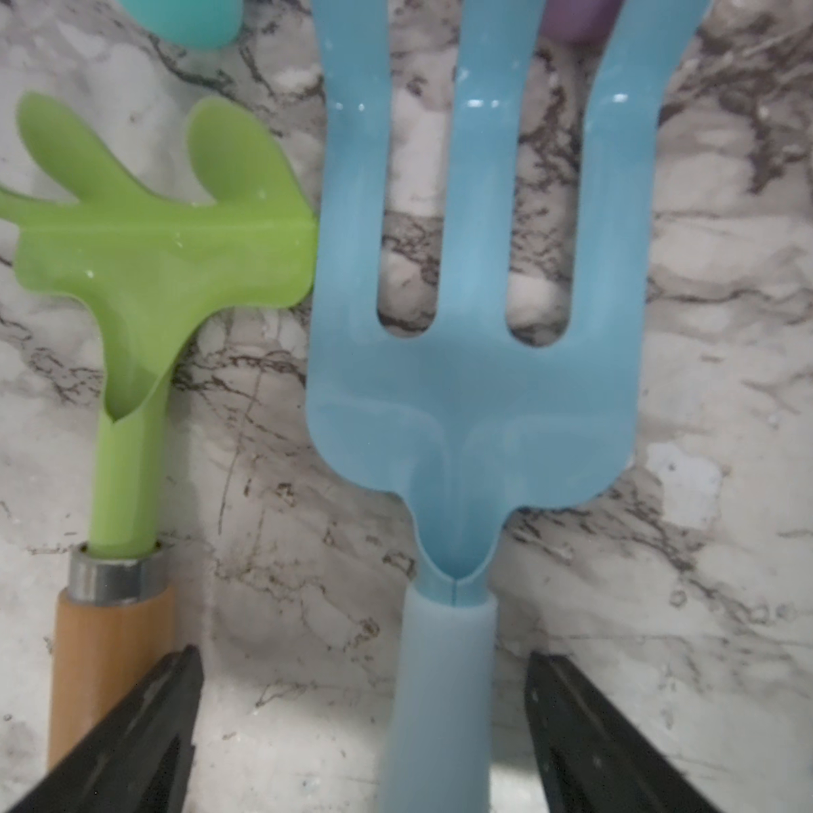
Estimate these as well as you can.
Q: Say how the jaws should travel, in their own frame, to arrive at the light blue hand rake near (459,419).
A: Right 19 millimetres, up 48 millimetres, forward 15 millimetres.
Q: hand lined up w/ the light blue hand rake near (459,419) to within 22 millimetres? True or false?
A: False.
